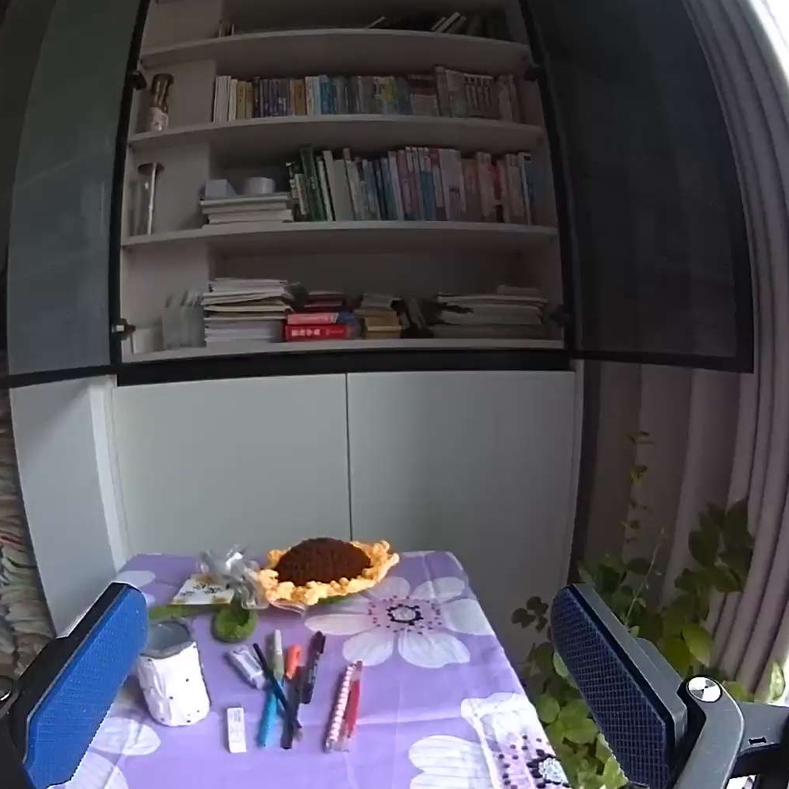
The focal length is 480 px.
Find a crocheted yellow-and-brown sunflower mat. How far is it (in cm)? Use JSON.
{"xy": [328, 569], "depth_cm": 63.1}
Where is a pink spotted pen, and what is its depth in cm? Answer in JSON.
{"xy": [340, 705], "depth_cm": 43.8}
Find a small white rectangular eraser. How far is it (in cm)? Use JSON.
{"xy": [236, 730], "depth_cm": 39.5}
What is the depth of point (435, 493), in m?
1.036
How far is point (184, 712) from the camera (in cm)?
40.2
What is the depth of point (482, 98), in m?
1.003
